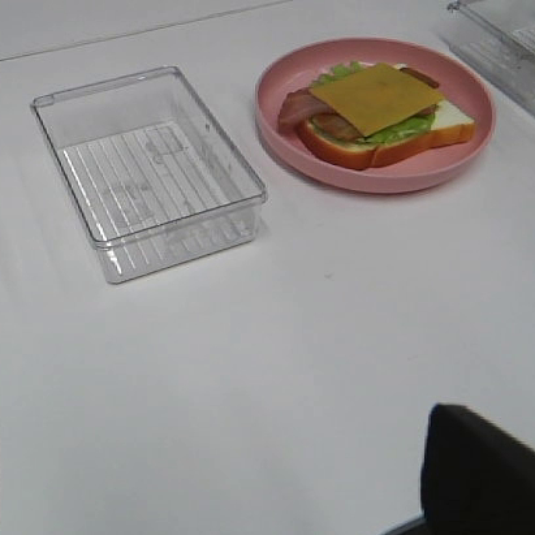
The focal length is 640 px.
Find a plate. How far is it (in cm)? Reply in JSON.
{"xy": [301, 65], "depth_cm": 63.2}
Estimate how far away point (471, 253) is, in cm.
49.3
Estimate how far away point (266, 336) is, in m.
0.442
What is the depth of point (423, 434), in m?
0.393
